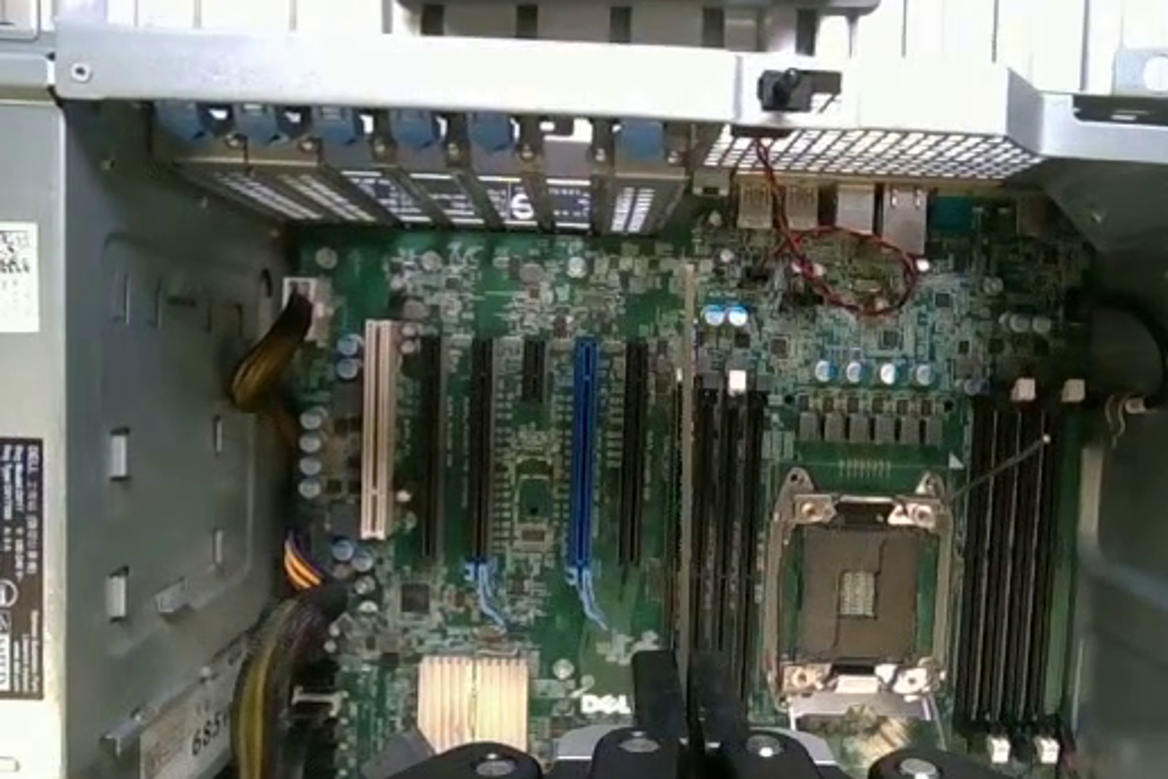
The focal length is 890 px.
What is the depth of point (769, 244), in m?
0.359
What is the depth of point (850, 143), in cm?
23.1
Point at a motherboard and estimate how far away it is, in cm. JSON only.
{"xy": [588, 452], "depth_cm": 35.8}
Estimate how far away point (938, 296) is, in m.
0.362
